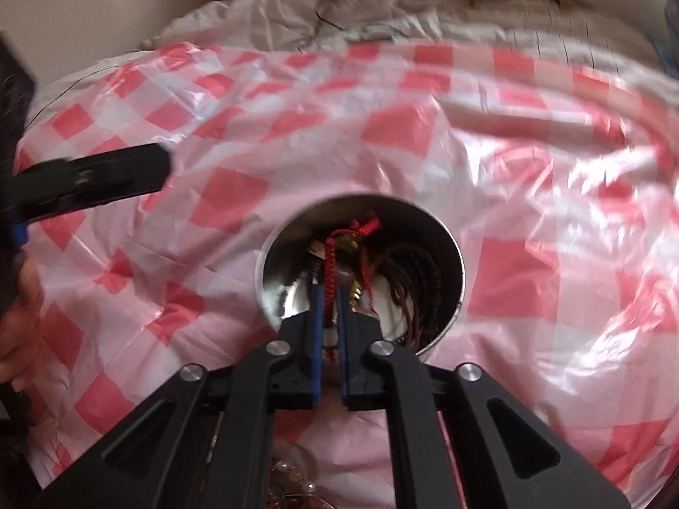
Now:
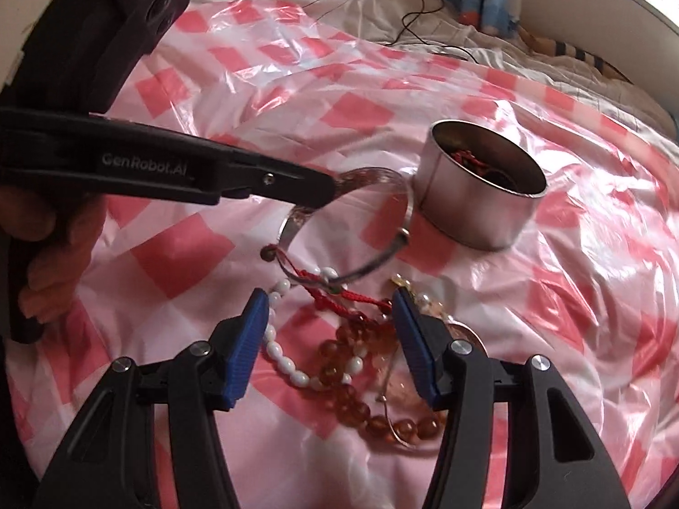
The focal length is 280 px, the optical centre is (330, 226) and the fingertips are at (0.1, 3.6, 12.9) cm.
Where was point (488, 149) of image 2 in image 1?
[389, 216]
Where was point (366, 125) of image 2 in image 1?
[234, 215]
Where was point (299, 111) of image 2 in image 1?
[170, 214]
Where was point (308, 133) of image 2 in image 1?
[177, 247]
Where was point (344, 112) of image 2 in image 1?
[213, 202]
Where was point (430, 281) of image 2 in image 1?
[288, 451]
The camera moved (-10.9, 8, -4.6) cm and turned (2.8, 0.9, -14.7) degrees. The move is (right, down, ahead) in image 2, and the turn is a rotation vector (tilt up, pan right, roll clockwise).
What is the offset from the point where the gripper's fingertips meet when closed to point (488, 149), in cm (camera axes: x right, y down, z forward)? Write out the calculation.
Same point in image 1: (389, 216)
Lens distortion: too large to triangulate
Depth by eye: about 20.9 cm
Right of the camera: about 13.8 cm
Down from the camera: about -6.7 cm
Offset = (right, down, depth) - fingertips = (13.8, -6.7, 20.9) - (0.1, 3.6, 12.9) = (13.7, -10.3, 8.0) cm
Would closing now pinch that exact spot? no
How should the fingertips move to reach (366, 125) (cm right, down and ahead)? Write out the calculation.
Same point in image 1: (234, 215)
Lens distortion: small
Corrected for the turn = (234, 215) rotated by (-2.8, -0.9, 14.7) degrees = (234, 204)
Parallax in x = 234 - 366 = -132 px
Pixels from centre = 234 - 330 = -96 px
Depth = (focal length * move right - pixels from centre * move ahead) / parallax = (280 * (-10.9) - (-96) * (-4.6)) / (-132) = (-3052 - 441.6) / (-132) = -3493.6 / (-132) = 26.5 cm
Right of the camera: about 3.5 cm
Down from the camera: about -10.1 cm
Offset = (right, down, depth) - fingertips = (3.5, -10.1, 26.5) - (0.1, 3.6, 12.9) = (3.4, -13.7, 13.6) cm
Would closing now pinch that exact spot? no
